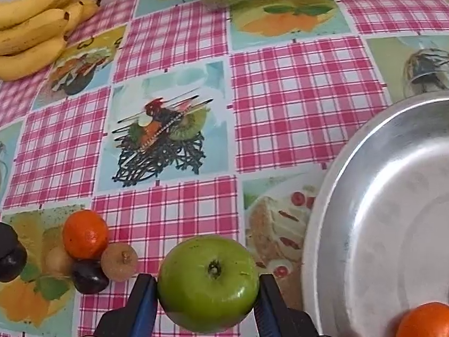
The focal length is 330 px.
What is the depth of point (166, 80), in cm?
29.5
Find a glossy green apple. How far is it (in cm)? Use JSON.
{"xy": [207, 286], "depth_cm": 9.7}
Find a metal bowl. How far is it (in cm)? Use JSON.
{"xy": [356, 162], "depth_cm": 17.8}
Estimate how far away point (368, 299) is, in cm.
16.9
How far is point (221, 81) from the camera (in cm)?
27.4
